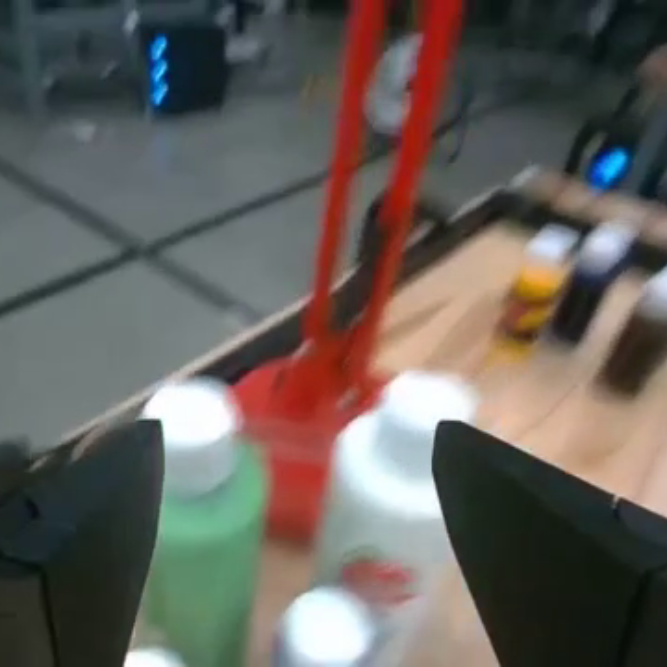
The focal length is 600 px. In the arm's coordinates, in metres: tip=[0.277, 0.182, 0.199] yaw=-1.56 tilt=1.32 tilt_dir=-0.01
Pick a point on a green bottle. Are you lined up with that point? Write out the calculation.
Green bottle: pixel (208, 491)
Going straight down, the gripper lands: below the image
Gap right in the image ≈ -0.023 m
Gap up in the image ≈ 0.044 m
Image right, in the arm's axes = (cos(yaw), sin(yaw)) = (cos(-1.56), sin(-1.56)) = (0.011, -1.000)
Image up, in the arm's axes = (-sin(yaw), cos(yaw)) = (1.000, 0.011)
Move = gap right · image right + gap up · image up = -0.023 · (0.011, -1.000) + 0.044 · (1.000, 0.011) = (0.044, 0.023) m
New position = tip + move = (0.277, 0.182) + (0.044, 0.023) = (0.321, 0.205) m
Distance to move = √(0.044² + 0.023²) = 0.050 m
Lined up (within 0.02 m)? 0.050 ≥ 0.02, so no
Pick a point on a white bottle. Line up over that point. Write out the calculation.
White bottle: pixel (404, 462)
Going straight down, the gripper lands: below the image
Gap right in the image ≈ 0.040 m
Gap up in the image ≈ 0.057 m
Image right, in the arm's axes = (cos(yaw), sin(yaw)) = (cos(-1.56), sin(-1.56)) = (0.011, -1.000)
Image up, in the arm's axes = (-sin(yaw), cos(yaw)) = (1.000, 0.011)
Move = gap right · image right + gap up · image up = 0.040 · (0.011, -1.000) + 0.057 · (1.000, 0.011) = (0.057, -0.039) m
New position = tip + move = (0.277, 0.182) + (0.057, -0.039) = (0.334, 0.143) m
Distance to move = √(0.057² + (-0.039)²) = 0.069 m
Lined up to begin with (within 0.02 m)? 0.069 ≥ 0.02, so no
